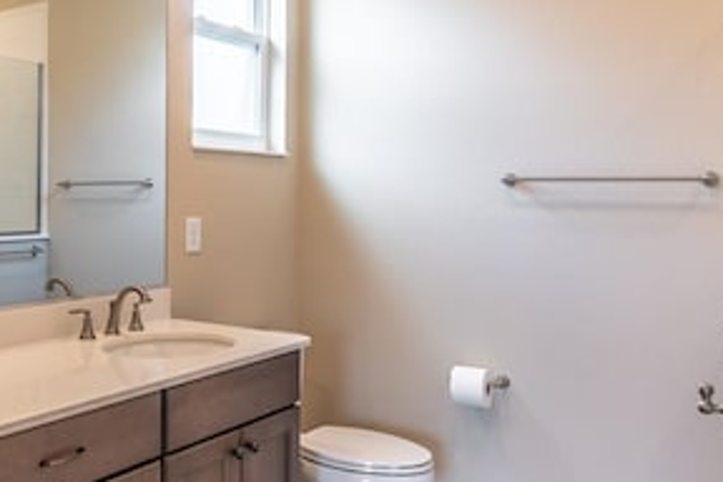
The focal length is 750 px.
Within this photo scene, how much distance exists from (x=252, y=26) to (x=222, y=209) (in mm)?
817

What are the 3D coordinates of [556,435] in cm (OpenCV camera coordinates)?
(62, 65, 275)

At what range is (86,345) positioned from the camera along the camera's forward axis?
199cm

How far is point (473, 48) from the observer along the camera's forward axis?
279 cm

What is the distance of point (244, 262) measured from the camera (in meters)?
2.81

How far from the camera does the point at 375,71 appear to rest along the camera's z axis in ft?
9.73

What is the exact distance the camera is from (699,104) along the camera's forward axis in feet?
8.22

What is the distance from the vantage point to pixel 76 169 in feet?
6.95

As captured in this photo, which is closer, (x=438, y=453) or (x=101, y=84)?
(x=101, y=84)

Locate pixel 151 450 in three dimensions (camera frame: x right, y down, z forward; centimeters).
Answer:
(-47, 47, 165)

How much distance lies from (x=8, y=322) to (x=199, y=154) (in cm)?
92

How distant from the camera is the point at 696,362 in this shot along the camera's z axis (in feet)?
8.38

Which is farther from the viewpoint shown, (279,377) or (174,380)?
(279,377)

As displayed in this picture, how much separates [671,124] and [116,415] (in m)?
1.91

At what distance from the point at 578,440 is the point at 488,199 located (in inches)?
33.5

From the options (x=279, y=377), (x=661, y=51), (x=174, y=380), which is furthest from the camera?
(x=661, y=51)

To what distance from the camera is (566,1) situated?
2651 millimetres

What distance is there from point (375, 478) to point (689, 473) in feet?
3.11

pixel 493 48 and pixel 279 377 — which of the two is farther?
pixel 493 48

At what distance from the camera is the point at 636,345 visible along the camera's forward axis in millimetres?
2623

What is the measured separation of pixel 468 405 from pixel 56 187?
163 centimetres

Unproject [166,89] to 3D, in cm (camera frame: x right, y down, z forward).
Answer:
(-65, -50, 238)

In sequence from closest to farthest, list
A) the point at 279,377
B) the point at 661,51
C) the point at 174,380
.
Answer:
the point at 174,380
the point at 279,377
the point at 661,51
